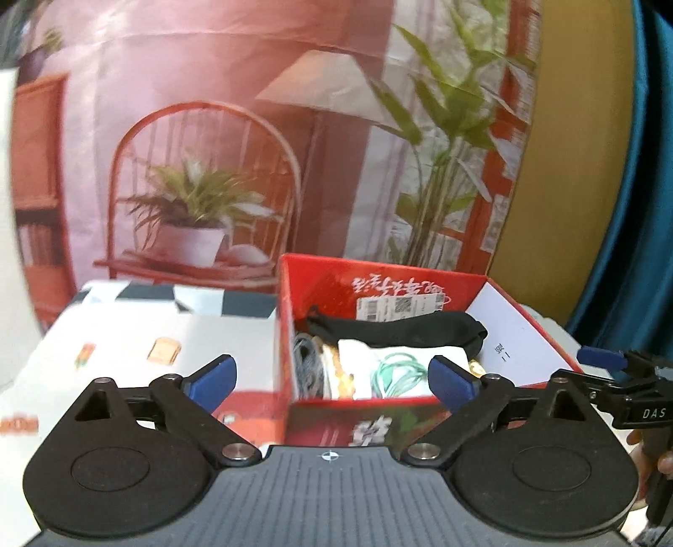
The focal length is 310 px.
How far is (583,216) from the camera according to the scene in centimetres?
56.2

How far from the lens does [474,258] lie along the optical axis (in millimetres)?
705

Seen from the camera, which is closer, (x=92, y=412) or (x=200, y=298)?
(x=92, y=412)

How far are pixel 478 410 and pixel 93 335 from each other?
0.46 meters

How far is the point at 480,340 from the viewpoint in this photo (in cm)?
34.2

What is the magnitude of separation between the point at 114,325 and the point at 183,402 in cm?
39.4

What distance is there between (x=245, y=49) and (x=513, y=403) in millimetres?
610

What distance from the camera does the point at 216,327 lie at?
42.0 cm

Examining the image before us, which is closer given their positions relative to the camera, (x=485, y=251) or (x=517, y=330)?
(x=517, y=330)

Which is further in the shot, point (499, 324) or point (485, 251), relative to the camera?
point (485, 251)

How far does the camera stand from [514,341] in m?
0.33

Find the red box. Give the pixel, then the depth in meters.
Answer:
[366,421], 0.192 meters

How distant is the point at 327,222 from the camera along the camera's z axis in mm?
623

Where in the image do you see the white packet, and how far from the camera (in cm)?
[370, 370], 29.6 cm

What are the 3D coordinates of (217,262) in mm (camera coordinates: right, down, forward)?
(-237, -41, 625)

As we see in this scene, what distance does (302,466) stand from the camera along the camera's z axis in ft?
0.18

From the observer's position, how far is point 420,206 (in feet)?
2.06

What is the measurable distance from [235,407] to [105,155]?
1.794 feet

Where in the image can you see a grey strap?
(307,370)

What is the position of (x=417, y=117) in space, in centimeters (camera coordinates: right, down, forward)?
(17.0, -32.3, 53.7)
